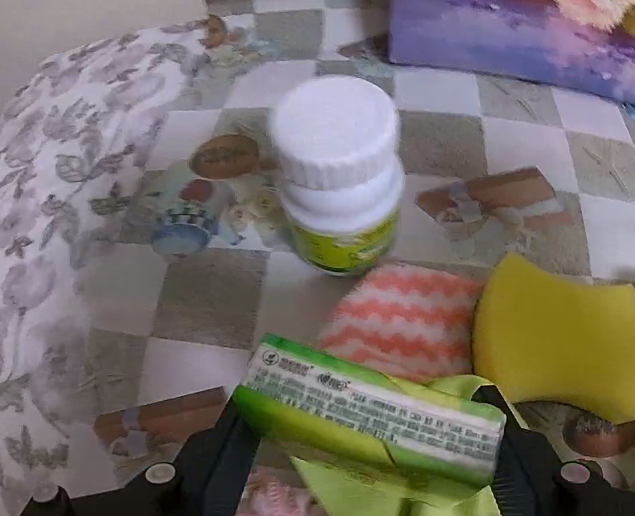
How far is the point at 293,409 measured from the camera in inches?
3.54

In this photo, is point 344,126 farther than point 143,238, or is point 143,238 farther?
point 143,238

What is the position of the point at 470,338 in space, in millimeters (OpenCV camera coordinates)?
(78, 41, 196)

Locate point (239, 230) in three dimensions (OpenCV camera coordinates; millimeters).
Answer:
(-50, -18, 257)

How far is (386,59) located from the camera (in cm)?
31.8

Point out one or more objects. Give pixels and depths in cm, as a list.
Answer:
- white-capped bottle (340, 177): 15.1 cm
- yellow sponge (563, 340): 16.4 cm
- table (51, 243): 28.0 cm
- green soap-like packet (375, 417): 8.7 cm

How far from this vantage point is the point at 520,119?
273 millimetres

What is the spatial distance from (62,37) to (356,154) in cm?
53.1

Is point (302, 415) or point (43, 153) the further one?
point (43, 153)

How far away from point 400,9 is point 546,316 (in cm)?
25.0

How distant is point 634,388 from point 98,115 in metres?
0.464

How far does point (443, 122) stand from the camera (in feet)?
0.913

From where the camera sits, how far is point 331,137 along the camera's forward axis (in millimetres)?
149

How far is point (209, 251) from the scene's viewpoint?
9.99 inches

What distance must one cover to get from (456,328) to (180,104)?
0.932ft

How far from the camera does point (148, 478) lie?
0.233ft

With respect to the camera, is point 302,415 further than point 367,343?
No

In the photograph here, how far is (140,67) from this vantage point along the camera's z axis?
368mm
